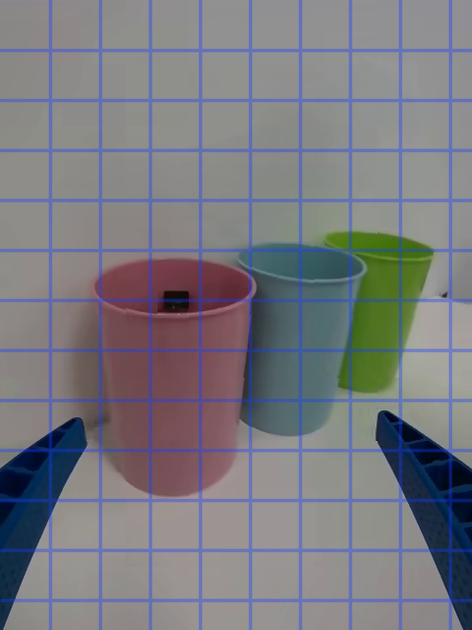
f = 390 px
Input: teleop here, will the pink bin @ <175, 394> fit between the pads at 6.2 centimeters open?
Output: no
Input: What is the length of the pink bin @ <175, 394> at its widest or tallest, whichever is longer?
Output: about 27 centimeters
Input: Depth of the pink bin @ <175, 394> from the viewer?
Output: about 36 centimeters
